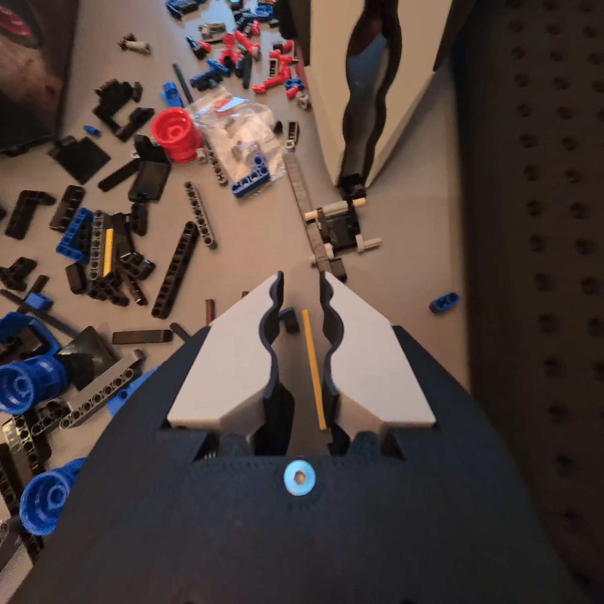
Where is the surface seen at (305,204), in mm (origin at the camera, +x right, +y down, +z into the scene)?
(3, -67, 175)

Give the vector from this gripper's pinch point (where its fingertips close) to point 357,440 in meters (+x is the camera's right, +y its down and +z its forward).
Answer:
(0.013, 0.047, -0.093)

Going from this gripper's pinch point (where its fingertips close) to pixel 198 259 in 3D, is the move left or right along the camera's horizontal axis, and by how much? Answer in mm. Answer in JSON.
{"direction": "left", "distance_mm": 74}

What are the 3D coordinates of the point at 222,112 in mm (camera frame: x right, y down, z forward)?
(-61, -144, 193)

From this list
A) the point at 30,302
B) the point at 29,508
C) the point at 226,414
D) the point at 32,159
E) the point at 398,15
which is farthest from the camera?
the point at 32,159

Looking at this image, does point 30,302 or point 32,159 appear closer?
point 30,302

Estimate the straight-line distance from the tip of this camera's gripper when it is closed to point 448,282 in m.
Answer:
0.093

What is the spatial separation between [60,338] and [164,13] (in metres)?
0.303

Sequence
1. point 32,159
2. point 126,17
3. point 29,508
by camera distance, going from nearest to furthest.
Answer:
point 29,508 → point 32,159 → point 126,17

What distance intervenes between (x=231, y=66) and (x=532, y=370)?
0.300 m

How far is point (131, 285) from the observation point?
174 mm

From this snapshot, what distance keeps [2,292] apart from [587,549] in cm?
36.1

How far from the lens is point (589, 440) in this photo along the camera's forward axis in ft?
0.385

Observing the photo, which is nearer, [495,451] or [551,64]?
[495,451]

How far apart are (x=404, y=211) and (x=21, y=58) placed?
30.7cm

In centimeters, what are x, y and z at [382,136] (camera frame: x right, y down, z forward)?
(4.7, -9.7, 14.9)

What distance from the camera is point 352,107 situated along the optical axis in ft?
0.637

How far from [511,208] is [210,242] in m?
0.188

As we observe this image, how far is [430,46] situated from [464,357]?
0.165m

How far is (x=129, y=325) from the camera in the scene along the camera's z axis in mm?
176

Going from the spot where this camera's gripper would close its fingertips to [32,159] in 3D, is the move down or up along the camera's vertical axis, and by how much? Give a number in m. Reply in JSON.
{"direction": "up", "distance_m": 0.107}

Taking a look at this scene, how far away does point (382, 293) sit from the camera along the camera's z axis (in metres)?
0.163

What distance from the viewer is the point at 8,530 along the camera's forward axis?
140 mm

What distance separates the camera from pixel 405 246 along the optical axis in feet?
0.551

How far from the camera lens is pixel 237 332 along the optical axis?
0.091 m

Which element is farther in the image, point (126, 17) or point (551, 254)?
point (126, 17)

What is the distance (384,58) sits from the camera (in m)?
0.200
